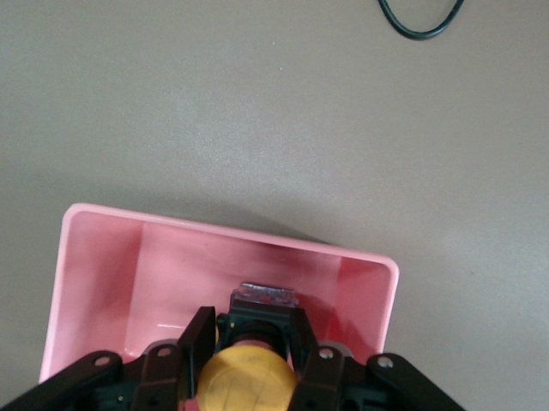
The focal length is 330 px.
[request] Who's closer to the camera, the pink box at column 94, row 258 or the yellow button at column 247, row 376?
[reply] yellow button
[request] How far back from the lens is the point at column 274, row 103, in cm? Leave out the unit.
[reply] 20.8
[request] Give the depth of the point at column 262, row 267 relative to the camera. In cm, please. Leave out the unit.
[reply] 21.0
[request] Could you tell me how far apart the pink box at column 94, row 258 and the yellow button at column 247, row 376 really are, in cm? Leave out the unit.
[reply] 9.4
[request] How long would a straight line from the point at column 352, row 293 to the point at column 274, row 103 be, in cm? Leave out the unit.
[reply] 12.4
